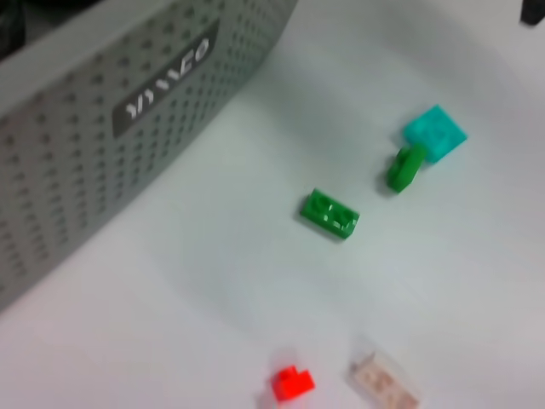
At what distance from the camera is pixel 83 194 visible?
0.20 m

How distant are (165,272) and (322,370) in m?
0.09

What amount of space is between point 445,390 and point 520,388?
0.161 ft

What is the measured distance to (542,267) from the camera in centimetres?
33.5

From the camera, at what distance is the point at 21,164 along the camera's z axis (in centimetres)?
14.8

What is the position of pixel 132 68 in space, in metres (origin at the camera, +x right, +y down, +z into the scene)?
(-0.041, -0.043, 0.159)

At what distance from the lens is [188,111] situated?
0.24 meters

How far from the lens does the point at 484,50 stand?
16.07 inches

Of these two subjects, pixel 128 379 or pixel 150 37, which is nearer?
pixel 150 37

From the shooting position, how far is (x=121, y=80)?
159mm

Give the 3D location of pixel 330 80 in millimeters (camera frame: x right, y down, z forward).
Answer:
(43, -86, 350)

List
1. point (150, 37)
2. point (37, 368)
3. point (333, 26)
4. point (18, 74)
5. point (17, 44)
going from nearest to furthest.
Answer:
1. point (18, 74)
2. point (150, 37)
3. point (37, 368)
4. point (17, 44)
5. point (333, 26)

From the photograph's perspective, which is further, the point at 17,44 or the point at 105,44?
the point at 17,44

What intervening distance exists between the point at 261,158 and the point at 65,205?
5.45 inches

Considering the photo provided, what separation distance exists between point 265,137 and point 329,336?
0.402 ft

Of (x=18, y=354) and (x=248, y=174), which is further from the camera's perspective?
(x=248, y=174)

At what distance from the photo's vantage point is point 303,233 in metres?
0.29

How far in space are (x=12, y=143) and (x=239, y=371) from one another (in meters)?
0.16

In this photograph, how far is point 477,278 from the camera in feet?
1.04

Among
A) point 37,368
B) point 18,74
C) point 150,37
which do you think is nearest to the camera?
point 18,74

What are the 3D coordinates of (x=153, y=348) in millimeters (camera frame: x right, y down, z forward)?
(-53, 66, 246)

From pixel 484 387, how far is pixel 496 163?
154mm

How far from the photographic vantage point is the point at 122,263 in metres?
0.26
